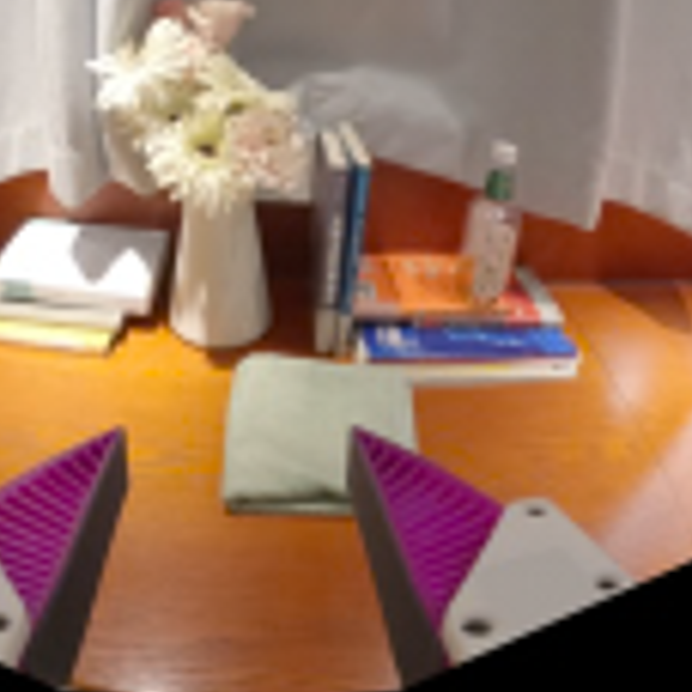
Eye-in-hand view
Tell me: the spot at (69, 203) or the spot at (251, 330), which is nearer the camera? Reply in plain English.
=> Looks like the spot at (69, 203).
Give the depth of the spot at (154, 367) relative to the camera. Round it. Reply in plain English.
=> Close to 66 cm.
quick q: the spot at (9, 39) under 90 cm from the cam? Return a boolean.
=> True
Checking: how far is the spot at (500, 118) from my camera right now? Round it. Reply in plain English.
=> 69 cm from the camera.
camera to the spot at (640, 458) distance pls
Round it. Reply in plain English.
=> I'd estimate 60 cm.
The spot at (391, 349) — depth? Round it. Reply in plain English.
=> Somewhere near 70 cm.
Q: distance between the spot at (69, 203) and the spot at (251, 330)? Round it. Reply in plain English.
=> Estimated: 30 cm.
